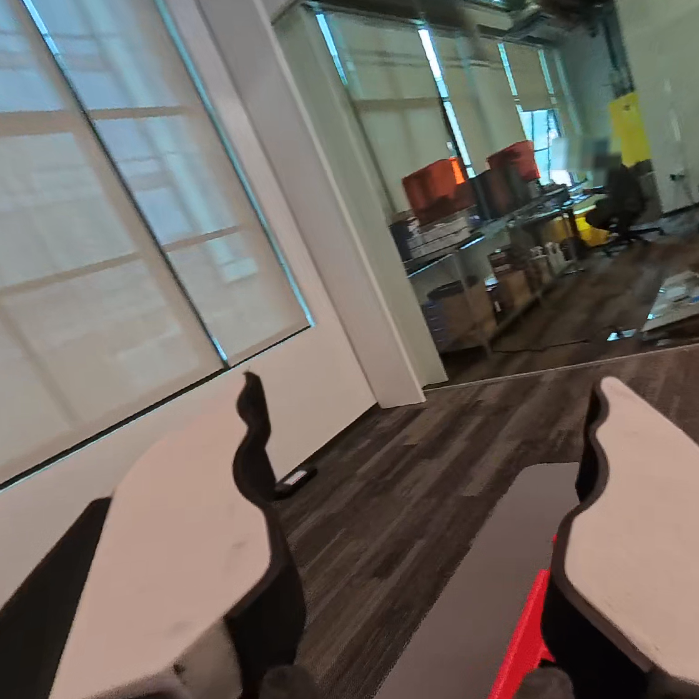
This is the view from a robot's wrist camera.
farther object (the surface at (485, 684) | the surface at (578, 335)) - The surface at (578, 335)
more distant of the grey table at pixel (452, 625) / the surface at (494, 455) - The surface at (494, 455)
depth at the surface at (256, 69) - 3.24 metres
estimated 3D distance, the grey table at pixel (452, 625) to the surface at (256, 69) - 3.40 metres
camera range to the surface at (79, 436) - 2.47 metres
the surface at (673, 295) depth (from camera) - 2.86 metres
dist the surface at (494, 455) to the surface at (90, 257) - 2.14 metres
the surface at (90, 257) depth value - 2.70 metres
